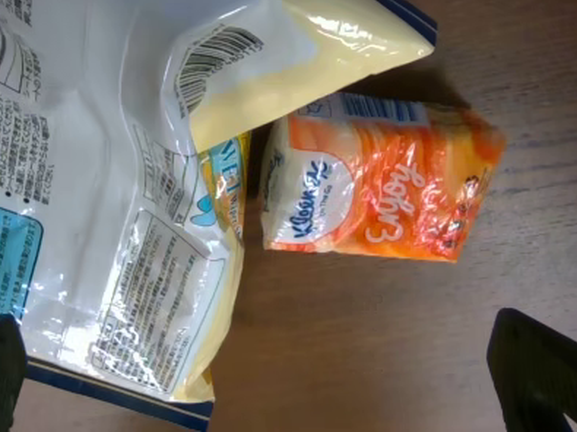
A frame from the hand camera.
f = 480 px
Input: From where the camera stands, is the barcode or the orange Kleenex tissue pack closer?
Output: That's the barcode.
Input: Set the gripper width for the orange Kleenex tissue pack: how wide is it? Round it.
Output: The orange Kleenex tissue pack: about 0.08 m.
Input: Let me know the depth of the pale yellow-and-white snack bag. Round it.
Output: Its depth is about 0.15 m.
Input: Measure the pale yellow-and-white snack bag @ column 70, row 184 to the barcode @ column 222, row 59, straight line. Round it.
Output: Roughly 0.07 m.
